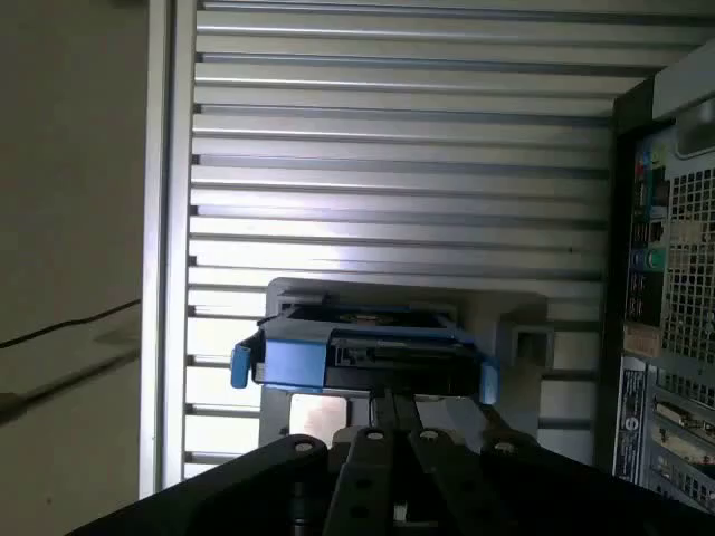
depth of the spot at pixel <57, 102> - 114.1 centimeters
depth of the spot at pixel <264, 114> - 34.2 centimeters
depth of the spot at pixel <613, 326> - 32.9 centimeters
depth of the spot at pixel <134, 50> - 112.9 centimeters
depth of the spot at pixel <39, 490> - 119.1 centimeters
